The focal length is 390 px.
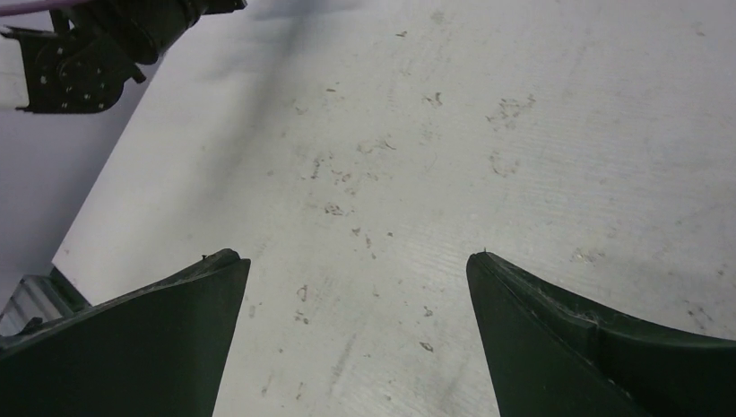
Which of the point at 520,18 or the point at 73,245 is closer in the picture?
the point at 520,18

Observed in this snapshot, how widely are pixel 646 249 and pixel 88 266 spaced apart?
0.634m

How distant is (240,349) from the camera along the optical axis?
35.5 cm

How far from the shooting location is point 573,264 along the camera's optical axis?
25.0 centimetres

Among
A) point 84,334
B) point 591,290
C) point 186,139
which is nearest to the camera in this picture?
point 84,334

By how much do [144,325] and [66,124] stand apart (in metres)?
0.674

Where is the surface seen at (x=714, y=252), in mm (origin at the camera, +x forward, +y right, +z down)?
(218, 195, 25)

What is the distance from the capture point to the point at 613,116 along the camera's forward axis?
270 mm

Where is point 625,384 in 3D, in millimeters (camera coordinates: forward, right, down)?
(62, 41, 28)

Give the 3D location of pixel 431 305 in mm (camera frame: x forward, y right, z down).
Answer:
(285, 46, 71)

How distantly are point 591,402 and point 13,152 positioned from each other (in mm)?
737

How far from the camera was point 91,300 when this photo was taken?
500mm

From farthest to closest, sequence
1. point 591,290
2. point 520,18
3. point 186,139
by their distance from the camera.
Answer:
point 186,139 > point 520,18 > point 591,290

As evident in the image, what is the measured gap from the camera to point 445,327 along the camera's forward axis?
274 mm

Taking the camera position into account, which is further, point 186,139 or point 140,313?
point 186,139

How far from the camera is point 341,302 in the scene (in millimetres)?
322

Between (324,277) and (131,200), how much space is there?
360 millimetres

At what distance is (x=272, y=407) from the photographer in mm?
318

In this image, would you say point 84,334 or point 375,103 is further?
point 375,103

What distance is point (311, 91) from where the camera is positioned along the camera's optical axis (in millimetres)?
431

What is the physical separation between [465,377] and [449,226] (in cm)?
10.7

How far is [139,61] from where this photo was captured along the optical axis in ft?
1.125

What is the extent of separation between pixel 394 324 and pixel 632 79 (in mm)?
243
